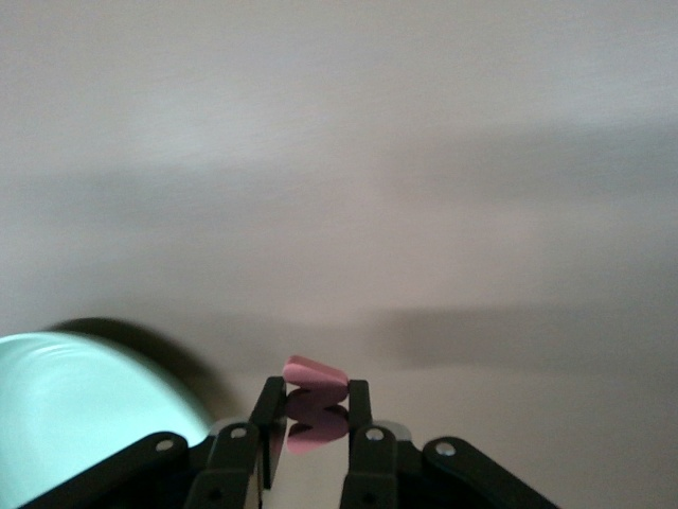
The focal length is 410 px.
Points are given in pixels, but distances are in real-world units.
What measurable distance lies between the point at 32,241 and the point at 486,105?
263 millimetres

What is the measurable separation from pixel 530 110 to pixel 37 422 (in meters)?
0.35

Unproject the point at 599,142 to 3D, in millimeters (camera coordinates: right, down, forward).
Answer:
(114, -52, 181)

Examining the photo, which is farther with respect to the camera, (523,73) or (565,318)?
(565,318)

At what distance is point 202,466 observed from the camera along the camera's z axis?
0.346ft

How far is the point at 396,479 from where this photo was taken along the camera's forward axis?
92 millimetres

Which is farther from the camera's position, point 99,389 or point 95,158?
point 99,389

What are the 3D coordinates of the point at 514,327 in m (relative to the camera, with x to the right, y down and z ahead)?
(0.088, 0.035, 0.208)

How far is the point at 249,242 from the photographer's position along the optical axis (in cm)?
22.0

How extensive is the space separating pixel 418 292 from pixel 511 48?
11.9cm

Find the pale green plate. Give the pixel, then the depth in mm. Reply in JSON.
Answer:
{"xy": [75, 414], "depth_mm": 265}

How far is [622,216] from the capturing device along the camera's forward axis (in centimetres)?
18.7

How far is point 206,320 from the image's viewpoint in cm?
23.6

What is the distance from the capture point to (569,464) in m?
0.22

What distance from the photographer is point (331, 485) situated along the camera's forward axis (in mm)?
252

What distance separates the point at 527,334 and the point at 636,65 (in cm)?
12.9

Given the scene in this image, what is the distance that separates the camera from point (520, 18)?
17.4 cm

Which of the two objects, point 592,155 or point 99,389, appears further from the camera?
point 99,389
